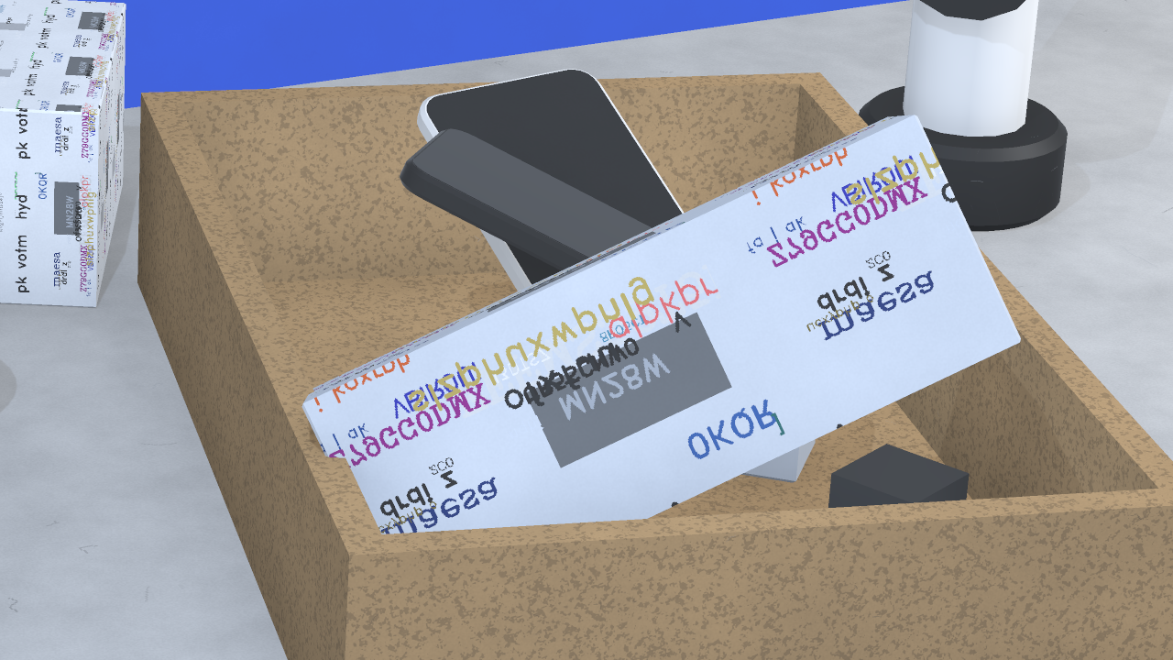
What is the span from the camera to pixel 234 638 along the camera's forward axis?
1218mm

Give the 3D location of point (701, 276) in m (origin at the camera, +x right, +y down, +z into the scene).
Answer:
(0.034, -0.016, 1.168)

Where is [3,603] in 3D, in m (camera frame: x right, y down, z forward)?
(-0.181, 0.085, 1.230)

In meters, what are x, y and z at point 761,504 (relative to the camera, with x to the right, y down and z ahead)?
(0.059, 0.058, 1.323)

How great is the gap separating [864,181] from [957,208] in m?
0.028

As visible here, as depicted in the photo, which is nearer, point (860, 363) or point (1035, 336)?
point (860, 363)

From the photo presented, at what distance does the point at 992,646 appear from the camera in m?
1.175

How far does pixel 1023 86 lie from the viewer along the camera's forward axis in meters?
1.577

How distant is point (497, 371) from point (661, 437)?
0.052 meters

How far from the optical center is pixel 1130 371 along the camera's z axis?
1.453m

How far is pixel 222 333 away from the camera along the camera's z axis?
1296 mm

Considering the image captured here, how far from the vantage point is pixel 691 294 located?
3.831 feet

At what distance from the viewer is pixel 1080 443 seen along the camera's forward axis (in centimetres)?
124.0

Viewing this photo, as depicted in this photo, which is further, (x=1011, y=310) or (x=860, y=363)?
(x=1011, y=310)

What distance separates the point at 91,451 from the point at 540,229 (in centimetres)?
17.5

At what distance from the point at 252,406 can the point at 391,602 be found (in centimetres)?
14.9

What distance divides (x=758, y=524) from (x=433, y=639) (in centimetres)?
10.0

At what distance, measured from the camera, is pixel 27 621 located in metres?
1.221

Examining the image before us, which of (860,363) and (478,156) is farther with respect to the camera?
(478,156)

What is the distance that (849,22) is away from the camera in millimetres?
1806

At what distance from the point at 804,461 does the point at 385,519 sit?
0.739ft
